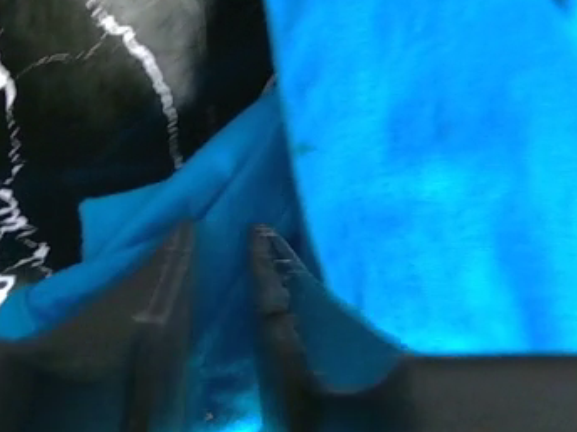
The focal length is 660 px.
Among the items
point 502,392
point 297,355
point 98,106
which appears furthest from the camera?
point 98,106

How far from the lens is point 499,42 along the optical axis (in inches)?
5.87

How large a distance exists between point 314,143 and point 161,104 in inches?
1.58

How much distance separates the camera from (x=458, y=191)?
144 mm

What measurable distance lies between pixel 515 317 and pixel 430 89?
52 mm

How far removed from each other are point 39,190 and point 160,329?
7.7 cm

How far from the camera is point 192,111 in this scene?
0.513 feet

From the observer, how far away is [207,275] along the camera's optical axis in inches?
5.71

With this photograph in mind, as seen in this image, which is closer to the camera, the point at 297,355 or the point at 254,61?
the point at 297,355

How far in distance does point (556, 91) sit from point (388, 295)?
0.063m

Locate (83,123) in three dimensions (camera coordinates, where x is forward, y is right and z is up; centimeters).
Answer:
(14.3, -4.6, 2.1)

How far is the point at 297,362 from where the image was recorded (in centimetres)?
7.1

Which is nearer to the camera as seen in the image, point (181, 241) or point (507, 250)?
point (181, 241)

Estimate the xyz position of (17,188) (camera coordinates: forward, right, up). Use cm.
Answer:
(14.3, -6.1, 0.6)

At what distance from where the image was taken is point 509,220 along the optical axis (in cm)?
14.7

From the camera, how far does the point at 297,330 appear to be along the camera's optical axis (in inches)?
3.34

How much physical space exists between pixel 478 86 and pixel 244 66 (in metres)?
0.054

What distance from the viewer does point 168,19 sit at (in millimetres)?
140

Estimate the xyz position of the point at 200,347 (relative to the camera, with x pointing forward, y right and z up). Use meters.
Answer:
(0.142, -0.019, -0.028)

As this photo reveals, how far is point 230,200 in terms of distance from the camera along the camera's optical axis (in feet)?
0.487

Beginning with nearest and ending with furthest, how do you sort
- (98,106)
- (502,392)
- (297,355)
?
(502,392), (297,355), (98,106)

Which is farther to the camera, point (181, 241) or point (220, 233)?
point (220, 233)

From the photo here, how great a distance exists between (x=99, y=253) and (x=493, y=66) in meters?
0.099
